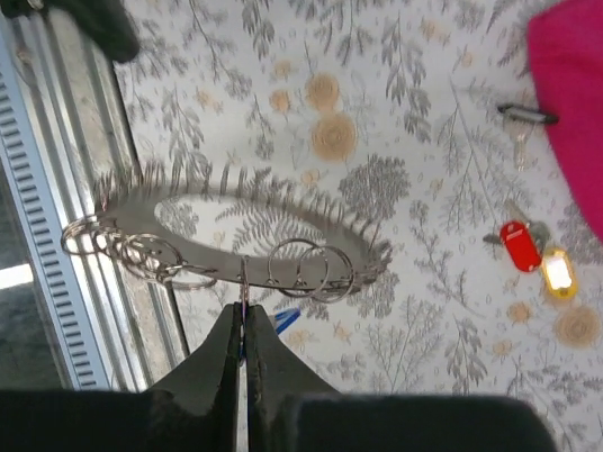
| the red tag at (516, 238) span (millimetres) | 48 |
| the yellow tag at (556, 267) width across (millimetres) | 23 |
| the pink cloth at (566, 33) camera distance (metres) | 0.34 |
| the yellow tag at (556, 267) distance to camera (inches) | 15 |
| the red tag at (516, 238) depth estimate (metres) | 0.39 |
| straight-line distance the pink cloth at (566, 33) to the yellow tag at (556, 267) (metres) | 0.19 |
